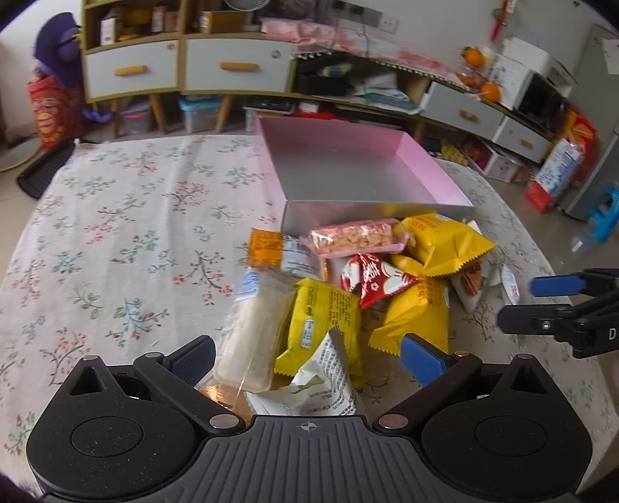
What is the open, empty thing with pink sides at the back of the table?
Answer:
It is an empty pink box.
Distance from the surface at x=419, y=331 to the red packet located at x=371, y=281, in m? Digits only.
Answer:
0.056
Please determine whether the surface at x=315, y=147 is closer to the camera than the floral tablecloth located at x=116, y=232.
Answer:
Nope.
I'm wondering how far the spot located at x=356, y=236 is from the floral tablecloth located at x=116, y=232. In m, please. Digits only.
Answer:
0.233
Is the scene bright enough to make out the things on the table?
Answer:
Yes, the scene is well lit and the things on the table are easy to make out.
Estimate how far from the lens the spot located at x=356, y=236 is. In m, please. Digits only.
Answer:
0.235
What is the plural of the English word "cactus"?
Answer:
Cacti or cactuses
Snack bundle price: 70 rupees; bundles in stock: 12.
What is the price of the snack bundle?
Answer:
The snack bundle costs 70 rupees.
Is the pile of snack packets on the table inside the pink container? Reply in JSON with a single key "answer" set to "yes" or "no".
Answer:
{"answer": "no"}
